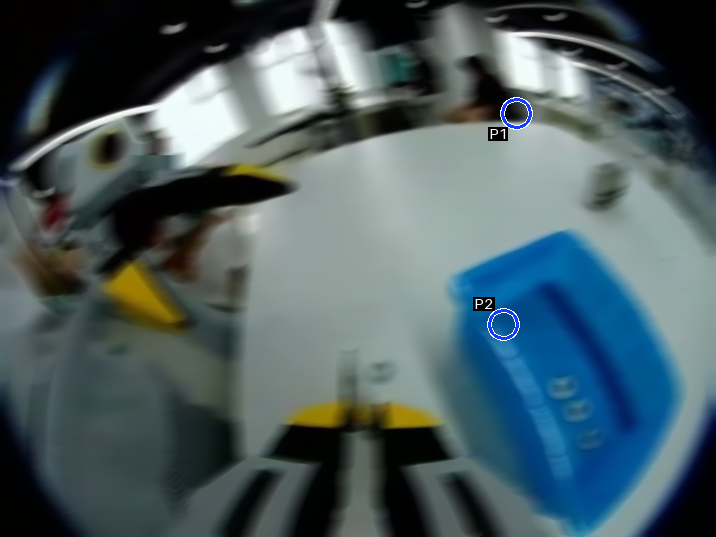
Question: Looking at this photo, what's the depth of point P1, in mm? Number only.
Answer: 1214

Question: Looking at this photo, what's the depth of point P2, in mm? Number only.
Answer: 152

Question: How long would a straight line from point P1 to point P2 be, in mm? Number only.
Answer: 2113

